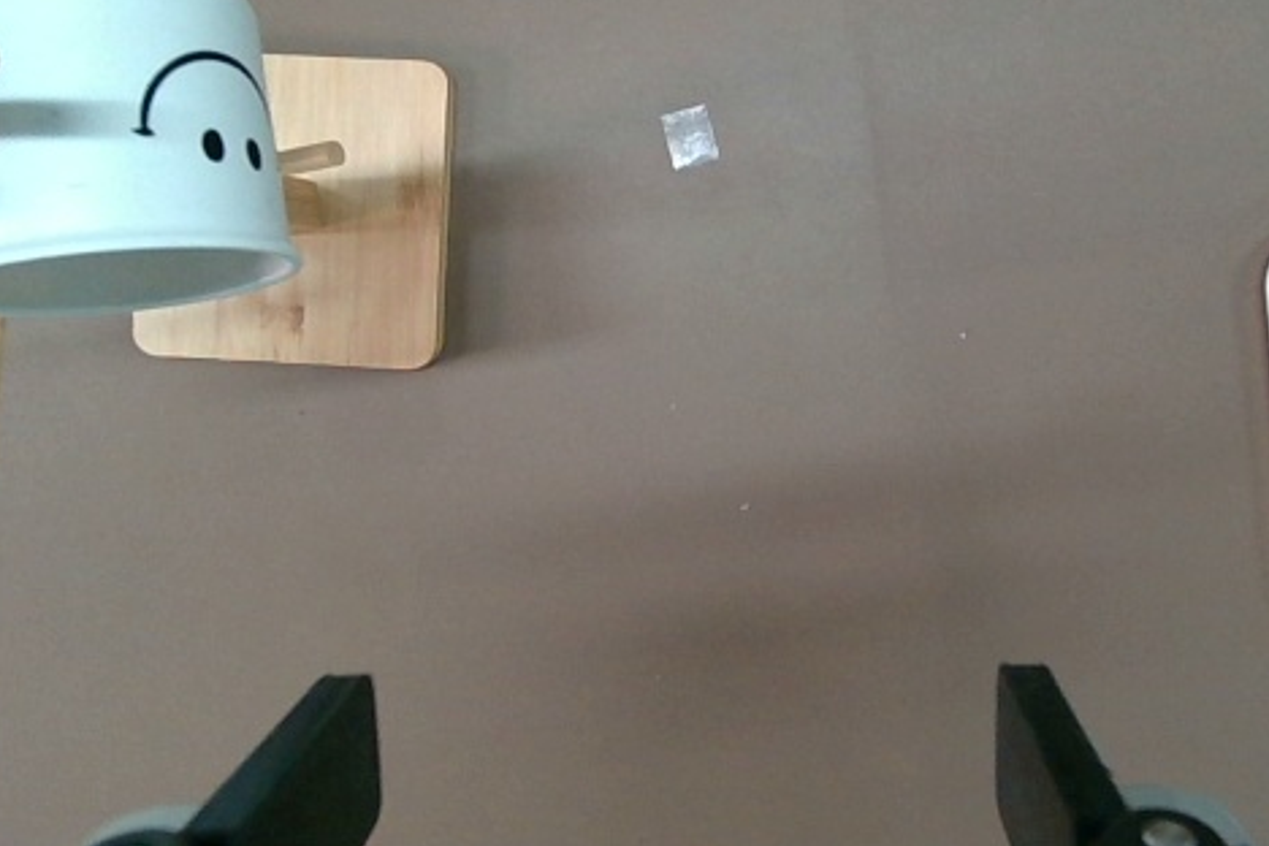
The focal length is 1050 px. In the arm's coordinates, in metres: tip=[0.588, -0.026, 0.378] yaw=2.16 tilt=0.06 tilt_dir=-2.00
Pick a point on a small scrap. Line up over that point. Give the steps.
Small scrap: at (690, 139)
Going straight down, the gripper lands at: (766, 391)
Offset right in the image ≈ -0.037 m
Offset up in the image ≈ 0.132 m
Image right, in the arm's axes = (cos(yaw), sin(yaw)) = (cos(2.16), sin(2.16)) = (-0.556, 0.831)
Image up, in the arm's axes = (-sin(yaw), cos(yaw)) = (-0.831, -0.556)
Move = offset right × image right + offset up × image up = -0.037 × (-0.556, 0.831) + 0.132 × (-0.831, -0.556) = (-0.089, -0.104) m
Goal = tip + move = (0.588, -0.026) + (-0.089, -0.104) = (0.499, -0.130) m
Distance to move = √((-0.089)² + (-0.104)²) = 0.137 m
Already lined up (within 0.02 m)? 0.137 ≥ 0.02, so no
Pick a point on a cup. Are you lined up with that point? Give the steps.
Cup: at (88, 123)
Going straight down, the gripper lands at: (766, 391)
Offset right in the image ≈ -0.162 m
Offset up in the image ≈ 0.107 m
Image right, in the arm's axes = (cos(yaw), sin(yaw)) = (cos(2.16), sin(2.16)) = (-0.556, 0.831)
Image up, in the arm's axes = (-sin(yaw), cos(yaw)) = (-0.831, -0.556)
Move = offset right × image right + offset up × image up = -0.162 × (-0.556, 0.831) + 0.107 × (-0.831, -0.556) = (0.001, -0.194) m
Goal = tip + move = (0.588, -0.026) + (0.001, -0.194) = (0.589, -0.220) m
Distance to move = √(0.001² + (-0.194)²) = 0.194 m
Lined up (within 0.02 m)? 0.194 ≥ 0.02, so no
